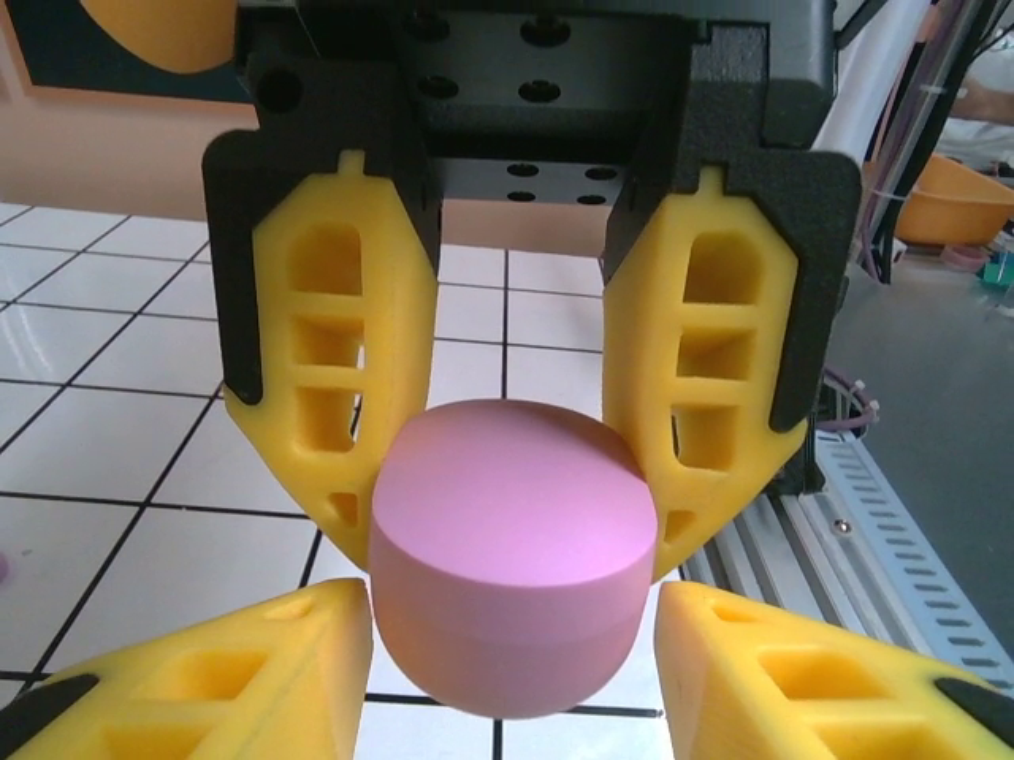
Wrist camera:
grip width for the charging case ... 36 mm
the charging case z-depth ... 77 mm
